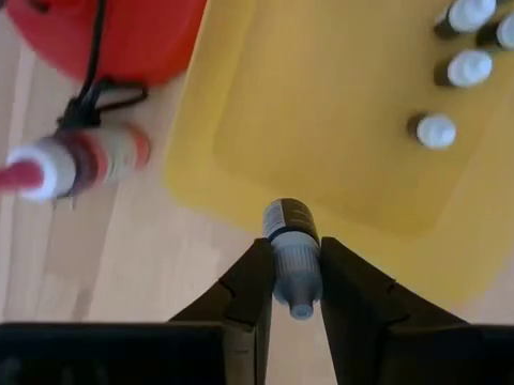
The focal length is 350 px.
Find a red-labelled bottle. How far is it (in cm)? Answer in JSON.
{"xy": [77, 159], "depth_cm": 17.2}
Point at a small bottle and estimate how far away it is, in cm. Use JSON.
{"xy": [456, 26], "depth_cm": 18.2}
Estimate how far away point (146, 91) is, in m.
0.220
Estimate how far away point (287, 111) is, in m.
0.234
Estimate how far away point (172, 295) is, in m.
0.281
